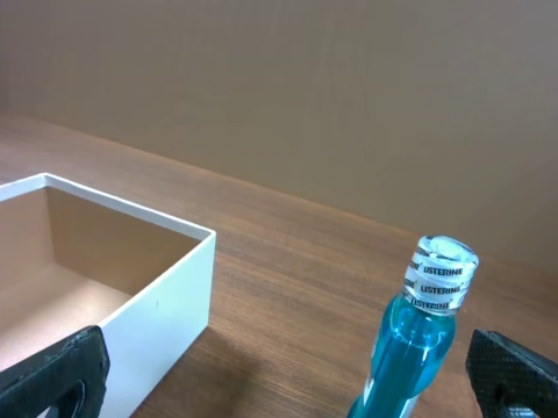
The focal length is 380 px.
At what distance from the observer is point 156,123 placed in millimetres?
709

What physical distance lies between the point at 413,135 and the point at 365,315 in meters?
0.29

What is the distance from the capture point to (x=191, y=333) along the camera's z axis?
32.5cm

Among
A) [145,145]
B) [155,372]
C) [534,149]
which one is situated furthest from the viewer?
[145,145]

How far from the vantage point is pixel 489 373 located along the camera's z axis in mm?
84

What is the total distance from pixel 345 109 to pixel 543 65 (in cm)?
26.1

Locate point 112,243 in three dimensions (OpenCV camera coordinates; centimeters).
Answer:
(-15.2, 3.1, 35.2)

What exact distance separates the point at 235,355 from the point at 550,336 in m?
0.36

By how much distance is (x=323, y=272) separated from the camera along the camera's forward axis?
18.24 inches

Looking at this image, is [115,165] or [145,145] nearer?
[115,165]

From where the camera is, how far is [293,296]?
413 millimetres

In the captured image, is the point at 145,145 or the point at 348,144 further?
the point at 145,145

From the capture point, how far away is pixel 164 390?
11.36 inches

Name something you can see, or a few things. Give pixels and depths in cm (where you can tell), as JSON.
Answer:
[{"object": "mouthwash bottle", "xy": [423, 337]}, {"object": "container", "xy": [162, 314], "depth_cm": 26.1}]

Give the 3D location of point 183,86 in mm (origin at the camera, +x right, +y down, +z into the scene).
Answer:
(-165, -212, 660)

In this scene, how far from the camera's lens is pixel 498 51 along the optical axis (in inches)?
18.48

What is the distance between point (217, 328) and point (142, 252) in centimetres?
9.8

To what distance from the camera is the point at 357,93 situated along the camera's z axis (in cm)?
55.5
